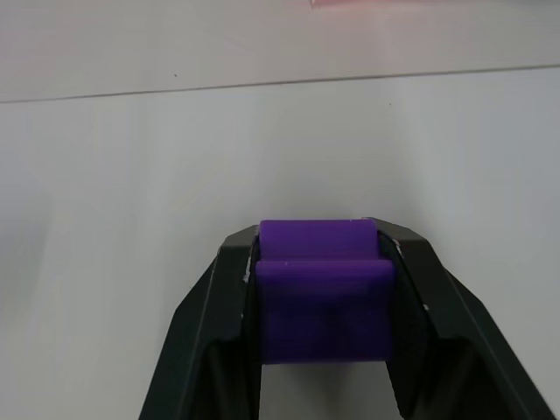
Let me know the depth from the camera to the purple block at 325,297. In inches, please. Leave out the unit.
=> 2.7
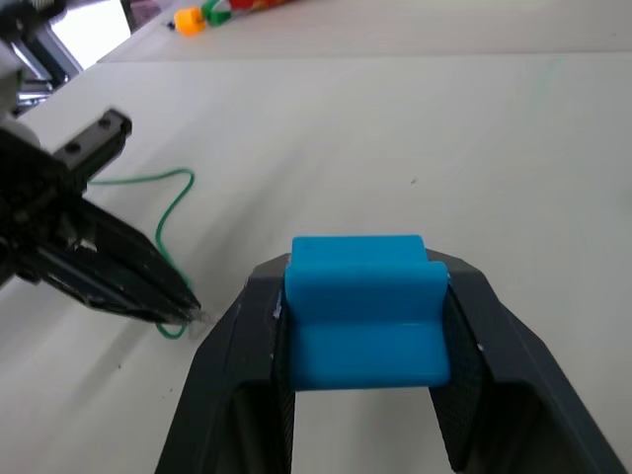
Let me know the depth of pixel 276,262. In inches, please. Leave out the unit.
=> 3.3
